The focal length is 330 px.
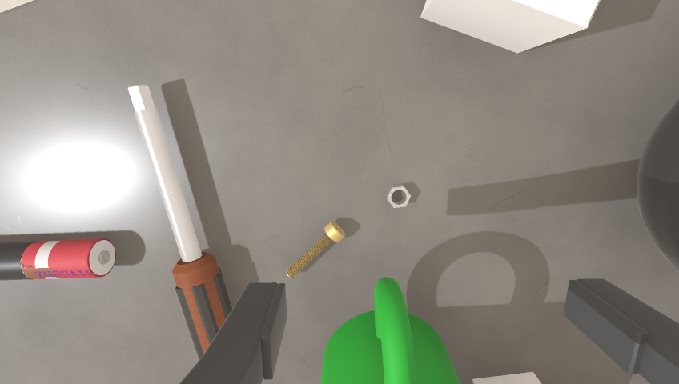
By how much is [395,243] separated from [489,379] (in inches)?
3.63

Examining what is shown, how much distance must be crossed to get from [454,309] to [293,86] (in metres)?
0.13

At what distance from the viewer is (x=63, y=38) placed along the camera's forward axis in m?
0.14

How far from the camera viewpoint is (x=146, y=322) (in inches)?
6.94

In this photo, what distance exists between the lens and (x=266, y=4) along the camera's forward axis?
14.0 cm

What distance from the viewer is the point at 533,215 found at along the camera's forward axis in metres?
0.16

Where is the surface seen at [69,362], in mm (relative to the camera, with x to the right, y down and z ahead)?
(-149, 94, 183)

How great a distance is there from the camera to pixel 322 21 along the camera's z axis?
0.14m

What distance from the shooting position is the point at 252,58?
0.14 metres

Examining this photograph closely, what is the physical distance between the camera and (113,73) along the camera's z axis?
14.8cm

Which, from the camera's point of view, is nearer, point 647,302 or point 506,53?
point 506,53

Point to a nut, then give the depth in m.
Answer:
[398, 203], 0.154 m

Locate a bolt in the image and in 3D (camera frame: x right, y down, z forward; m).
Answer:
[317, 248], at (-0.010, 0.027, 0.157)

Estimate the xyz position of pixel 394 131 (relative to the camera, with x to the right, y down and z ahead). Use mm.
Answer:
(25, -27, 150)

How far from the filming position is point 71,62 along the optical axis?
0.482ft

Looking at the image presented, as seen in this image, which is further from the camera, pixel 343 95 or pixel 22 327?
pixel 22 327

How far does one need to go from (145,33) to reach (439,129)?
135mm

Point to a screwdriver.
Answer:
(194, 265)

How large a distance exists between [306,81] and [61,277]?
0.14m

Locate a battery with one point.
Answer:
(56, 258)
